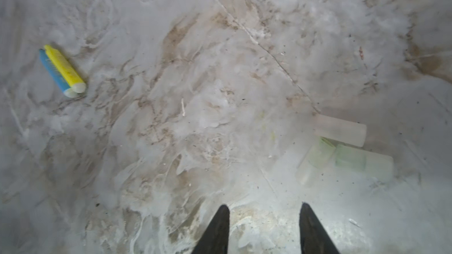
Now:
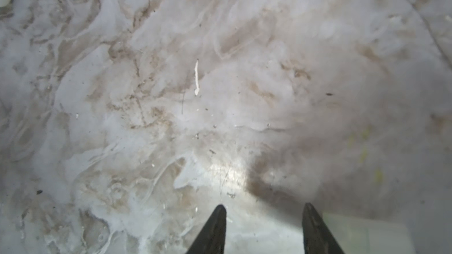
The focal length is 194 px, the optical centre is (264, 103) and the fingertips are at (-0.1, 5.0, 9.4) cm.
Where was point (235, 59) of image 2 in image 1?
[199, 92]
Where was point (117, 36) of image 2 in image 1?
[142, 94]
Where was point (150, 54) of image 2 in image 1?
[159, 100]
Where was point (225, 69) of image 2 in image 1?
[196, 99]
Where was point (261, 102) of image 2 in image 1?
[214, 111]
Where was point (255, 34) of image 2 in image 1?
[207, 78]
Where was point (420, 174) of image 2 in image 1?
[289, 128]
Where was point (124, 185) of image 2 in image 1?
[149, 182]
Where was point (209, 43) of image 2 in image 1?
[187, 87]
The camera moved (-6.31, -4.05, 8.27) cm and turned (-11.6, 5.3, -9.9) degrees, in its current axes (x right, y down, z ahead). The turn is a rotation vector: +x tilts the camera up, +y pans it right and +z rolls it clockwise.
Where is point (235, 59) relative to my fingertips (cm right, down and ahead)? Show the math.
Match in image 1: (199, 92)
Lens distortion: small
Without the rotation = (199, 92) rotated by (11.6, -5.3, 9.9) degrees = (182, 37)
Disparity in x = 182 − 235 = -53 px
Pixels from centre = 182 − 264 = -82 px
Depth = (focal length × move right − pixels from centre × move ahead) ÷ disparity = (194 × (-6.31) − (-82) × 8.27) ÷ (-53) = (-1224.14 − (-678.14)) ÷ (-53) = -546 ÷ (-53) = 10.3 cm
Right of the camera = (x − centre x) × depth ÷ focal length = (235 − 264) × 10.3 ÷ 194 = -1.5 cm
Down from the camera = (y − centre y) × depth ÷ focal length = (59 − 103) × 10.3 ÷ 194 = -2.3 cm
From the fingertips = (right, down, depth) − fingertips = (-1.5, -2.3, 10.3) − (-0.1, 5.0, 9.4) = (-1.4, -7.3, 0.9) cm
Would closing now pinch that exact spot? no
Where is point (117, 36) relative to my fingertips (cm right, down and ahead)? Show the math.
Match in image 1: (142, 94)
Lens distortion: small
Without the rotation = (142, 94) rotated by (11.6, -5.3, 9.9) degrees = (117, 27)
Disparity in y = 27 − 36 = -9 px, too small to triangulate
Depth by eye ≈ 12.7 cm
Right of the camera ≈ -9.7 cm
Down from the camera ≈ -4.1 cm
From the fingertips = (right, down, depth) − fingertips = (-9.7, -4.1, 12.7) − (-0.1, 5.0, 9.4) = (-9.6, -9.1, 3.3) cm
Would closing now pinch that exact spot? no
